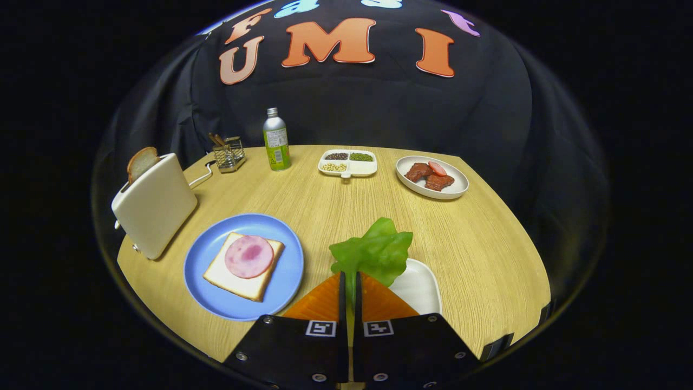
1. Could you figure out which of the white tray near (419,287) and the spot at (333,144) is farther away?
The spot at (333,144)
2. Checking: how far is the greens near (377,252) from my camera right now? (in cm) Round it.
16 centimeters
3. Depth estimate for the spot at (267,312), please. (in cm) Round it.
16 centimeters
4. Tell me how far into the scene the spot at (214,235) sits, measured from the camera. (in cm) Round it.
24 centimeters
